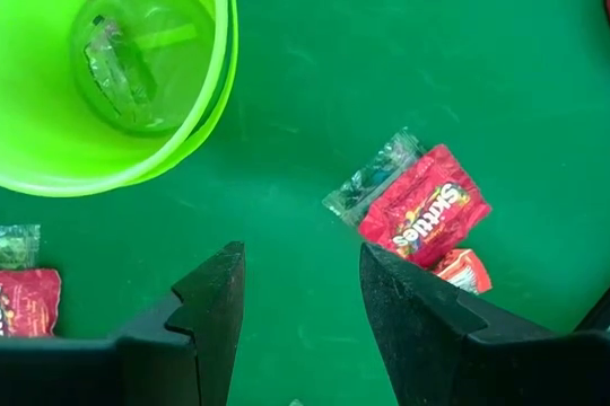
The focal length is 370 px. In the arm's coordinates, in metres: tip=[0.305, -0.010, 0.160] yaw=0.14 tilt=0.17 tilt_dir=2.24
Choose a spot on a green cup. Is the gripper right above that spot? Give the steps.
Green cup: at (111, 91)
Spot straight below the gripper: (310, 178)
Gap right in the picture ≈ -0.131 m
Gap up in the picture ≈ 0.060 m
Picture right, in the arm's axes = (cos(yaw), sin(yaw)) = (cos(0.14), sin(0.14)) = (0.990, 0.140)
Picture up, in the arm's axes = (-sin(yaw), cos(yaw)) = (-0.140, 0.990)
Move = gap right * picture right + gap up * picture up = -0.131 * (0.990, 0.140) + 0.060 * (-0.140, 0.990) = (-0.138, 0.041) m
Target = tip + move = (0.305, -0.010) + (-0.138, 0.041) = (0.167, 0.031) m
Distance to move = sqrt((-0.138)^2 + 0.041^2) = 0.144 m
Lined up (within 0.02 m)? 0.144 >= 0.02, so no
